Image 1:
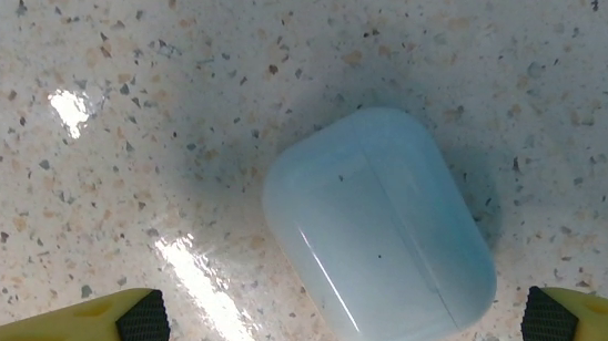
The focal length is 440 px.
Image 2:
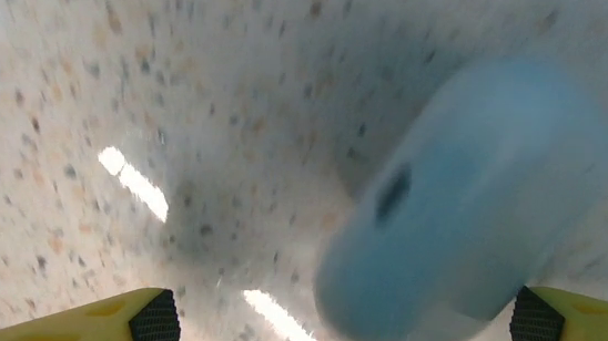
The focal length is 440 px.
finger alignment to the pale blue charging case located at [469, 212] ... Right 1.0 inches, then up 0.9 inches
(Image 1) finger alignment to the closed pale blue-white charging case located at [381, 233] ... Right 0.3 inches, then up 0.5 inches
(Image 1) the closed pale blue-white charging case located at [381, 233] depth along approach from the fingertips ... 0.4 inches
